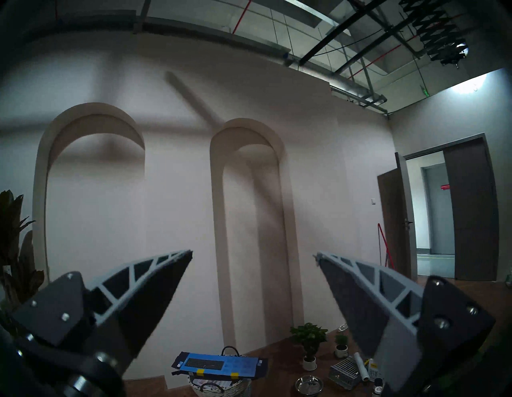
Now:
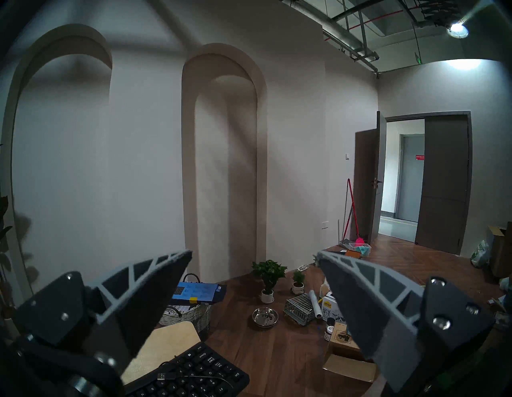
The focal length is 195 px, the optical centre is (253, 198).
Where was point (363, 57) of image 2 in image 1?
[372, 102]
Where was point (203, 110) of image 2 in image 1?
[230, 179]
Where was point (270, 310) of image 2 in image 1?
[313, 378]
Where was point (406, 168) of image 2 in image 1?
[433, 201]
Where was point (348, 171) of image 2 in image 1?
[376, 215]
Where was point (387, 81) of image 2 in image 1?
[399, 120]
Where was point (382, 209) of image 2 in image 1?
[418, 246]
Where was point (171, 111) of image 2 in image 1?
[203, 185]
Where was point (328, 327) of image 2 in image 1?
[376, 388]
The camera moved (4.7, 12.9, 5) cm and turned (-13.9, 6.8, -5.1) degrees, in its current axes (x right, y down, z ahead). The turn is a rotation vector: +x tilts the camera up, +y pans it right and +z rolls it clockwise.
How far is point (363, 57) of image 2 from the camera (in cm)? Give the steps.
In image 1: (372, 102)
Lens distortion: too large to triangulate
Depth ≈ 270.7 cm
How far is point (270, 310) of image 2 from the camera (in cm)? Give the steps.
In image 1: (313, 378)
Lens distortion: too large to triangulate
Depth ≈ 146.6 cm
